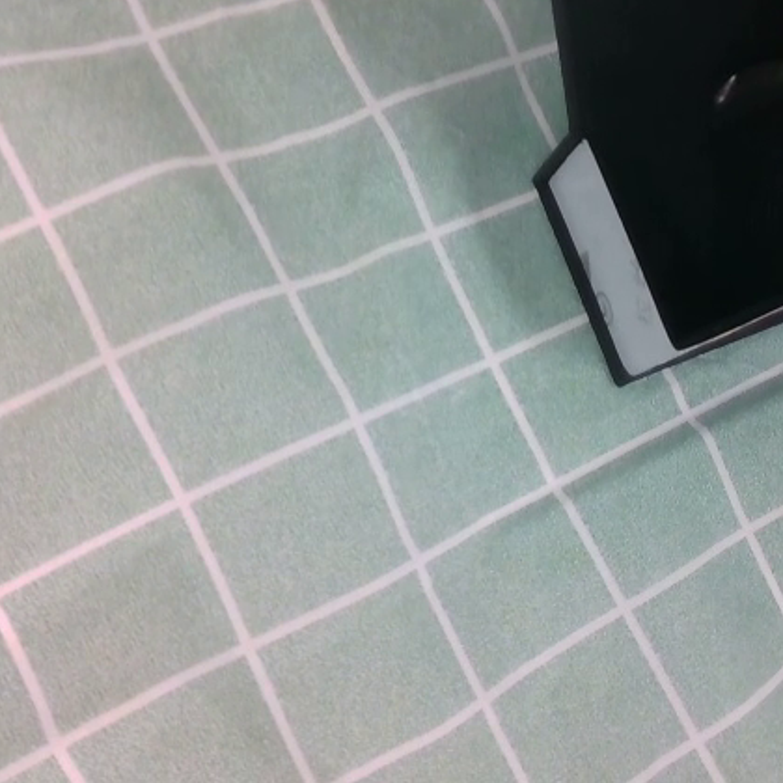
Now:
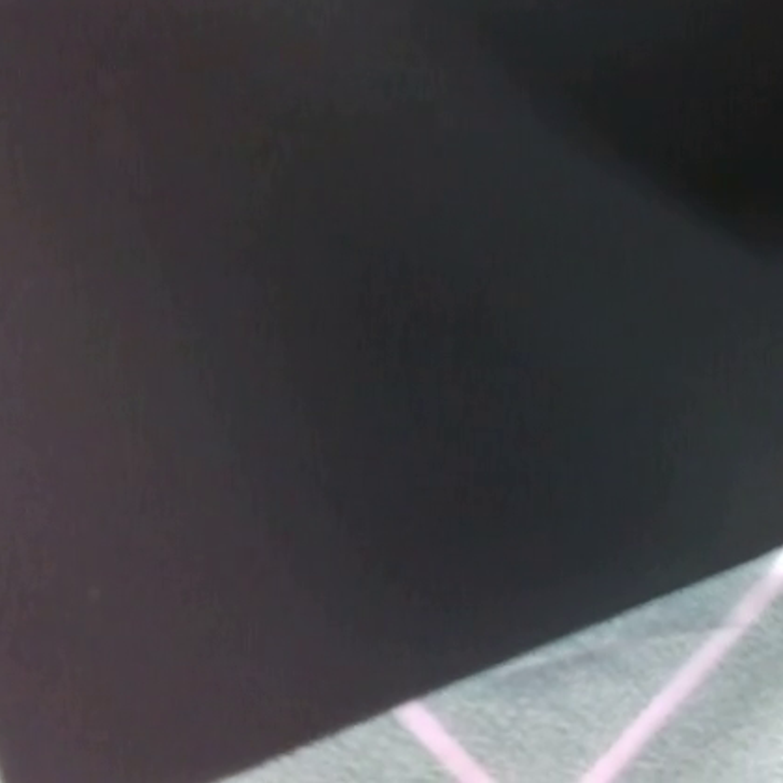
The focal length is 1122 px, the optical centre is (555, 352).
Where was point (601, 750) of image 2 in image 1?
[763, 368]
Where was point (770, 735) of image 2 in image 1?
out of view
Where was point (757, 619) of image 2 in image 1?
out of view
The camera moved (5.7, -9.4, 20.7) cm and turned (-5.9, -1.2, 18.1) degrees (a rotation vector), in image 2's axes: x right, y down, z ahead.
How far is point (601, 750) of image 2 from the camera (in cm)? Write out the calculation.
In image 1: (763, 368)
Lens distortion: small
With the camera's turn undone = (763, 368) rotated by (5.9, 1.2, -18.1) degrees = (765, 184)
Shift in y = 184 - 750 = -566 px
Pixels from centre = 184 - 352 = -168 px
Depth = (focal length * move down - pixels from centre * move ahead) / shift = (1122 * (-9.4) - (-168) * 20.7) / (-566) = (-10546.8 - (-3477.6)) / (-566) = -7069.2 / (-566) = 12.5 cm
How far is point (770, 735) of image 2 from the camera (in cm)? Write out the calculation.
In image 1: out of view, so can't triangulate
Estimated depth: about 12.9 cm
